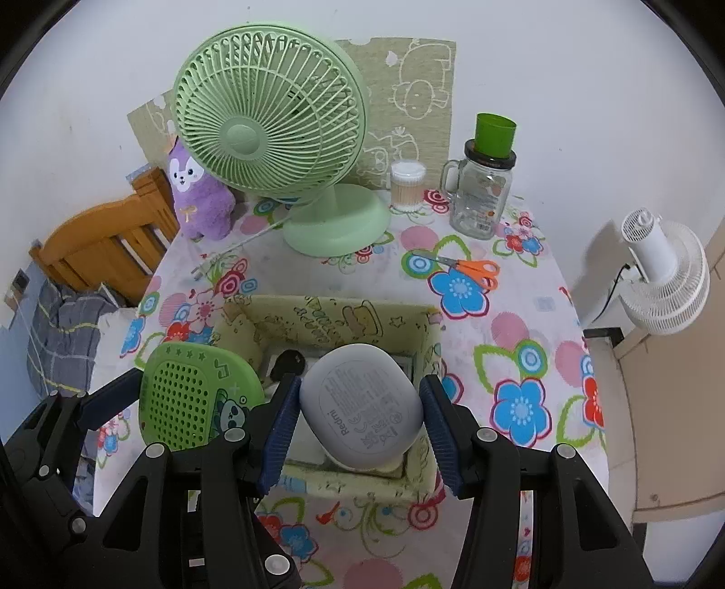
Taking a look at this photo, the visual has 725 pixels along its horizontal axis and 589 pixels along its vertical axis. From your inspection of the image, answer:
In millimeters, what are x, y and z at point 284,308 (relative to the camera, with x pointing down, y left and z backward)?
(-2, 69, -248)

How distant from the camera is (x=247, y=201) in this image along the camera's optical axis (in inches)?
20.25

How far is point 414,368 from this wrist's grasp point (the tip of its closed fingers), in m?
0.135

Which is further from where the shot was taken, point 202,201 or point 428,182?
point 428,182

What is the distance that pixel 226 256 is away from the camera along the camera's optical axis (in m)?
0.431

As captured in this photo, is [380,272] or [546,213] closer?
[380,272]

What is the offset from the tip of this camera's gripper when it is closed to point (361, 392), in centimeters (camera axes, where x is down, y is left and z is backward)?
(-0.4, 0.1, 2.4)

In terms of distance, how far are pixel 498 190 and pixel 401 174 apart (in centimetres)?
14.9

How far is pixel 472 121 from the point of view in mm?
362

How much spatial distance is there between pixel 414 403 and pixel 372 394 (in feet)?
0.057

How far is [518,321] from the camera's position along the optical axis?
0.316 metres

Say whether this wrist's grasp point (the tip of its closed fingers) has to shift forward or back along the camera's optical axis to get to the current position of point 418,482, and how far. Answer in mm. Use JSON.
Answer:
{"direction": "forward", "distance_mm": 32}

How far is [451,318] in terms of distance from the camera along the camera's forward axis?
0.328m

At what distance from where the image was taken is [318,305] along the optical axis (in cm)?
24.1

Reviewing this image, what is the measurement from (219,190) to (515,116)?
0.529 m

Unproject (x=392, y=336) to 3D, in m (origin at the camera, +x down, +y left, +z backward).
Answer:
(0.025, -0.030, -0.260)

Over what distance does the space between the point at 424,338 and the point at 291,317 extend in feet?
0.403

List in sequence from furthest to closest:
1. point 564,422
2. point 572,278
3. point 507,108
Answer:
point 572,278 > point 507,108 > point 564,422

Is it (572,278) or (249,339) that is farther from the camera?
(572,278)

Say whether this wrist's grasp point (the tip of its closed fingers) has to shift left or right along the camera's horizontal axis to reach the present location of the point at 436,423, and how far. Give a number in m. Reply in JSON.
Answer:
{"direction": "right", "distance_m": 0.026}

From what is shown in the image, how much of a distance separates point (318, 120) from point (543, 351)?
13.77 inches

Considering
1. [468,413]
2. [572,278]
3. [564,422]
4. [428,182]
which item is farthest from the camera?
[572,278]

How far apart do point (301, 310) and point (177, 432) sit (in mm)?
154

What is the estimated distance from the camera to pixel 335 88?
0.577 ft

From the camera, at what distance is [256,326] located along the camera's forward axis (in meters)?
0.283

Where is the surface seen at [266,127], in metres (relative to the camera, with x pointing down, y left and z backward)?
(-0.161, 0.083, -0.197)

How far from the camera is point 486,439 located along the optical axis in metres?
0.073
